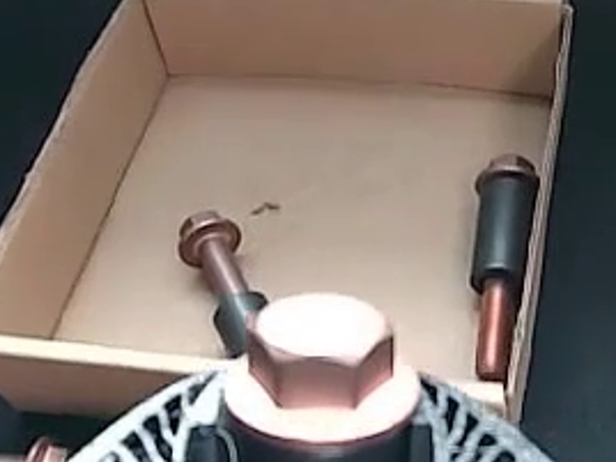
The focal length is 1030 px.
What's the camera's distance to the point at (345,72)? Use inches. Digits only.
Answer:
15.5
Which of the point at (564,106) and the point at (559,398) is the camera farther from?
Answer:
point at (564,106)
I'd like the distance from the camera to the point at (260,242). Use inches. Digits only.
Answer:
14.1
